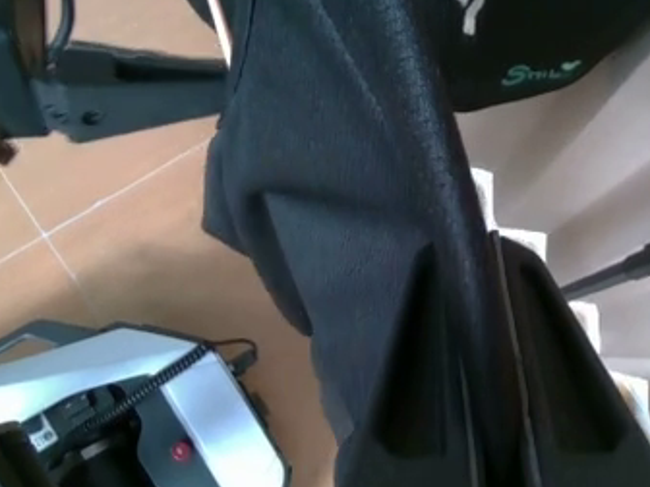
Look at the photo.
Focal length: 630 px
sensor-to-spot at (163, 486) distance: 995 millimetres
spatial distance the spot at (122, 406) to the spot at (308, 457): 385 millimetres
the spot at (118, 33) observed depth: 1327 millimetres
the spot at (149, 379)–the spot at (118, 33) distance: 706 millimetres
distance camera to the spot at (308, 457): 1226 millimetres
the spot at (163, 486) ↔ the spot at (74, 433) distance: 159 millimetres
